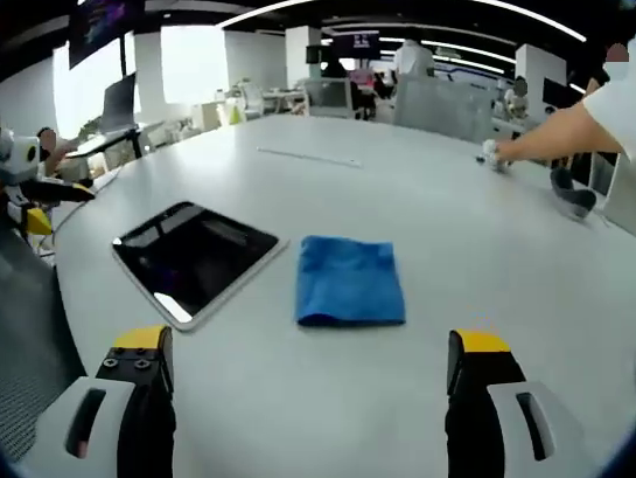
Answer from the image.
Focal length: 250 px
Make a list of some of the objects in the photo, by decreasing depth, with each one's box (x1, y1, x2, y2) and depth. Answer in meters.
1. gray mesh chair: [239, 82, 265, 120]; 3.572 m
2. black computer monitor: [306, 46, 326, 64]; 3.419 m
3. black computer monitor: [331, 33, 382, 60]; 2.266 m
4. gray mesh chair: [303, 78, 355, 118]; 2.132 m
5. gray mesh chair: [393, 76, 492, 143]; 0.824 m
6. black computer monitor: [99, 74, 135, 132]; 0.771 m
7. black tablet: [113, 202, 284, 330]; 0.274 m
8. blue cloth: [295, 236, 405, 326]; 0.223 m

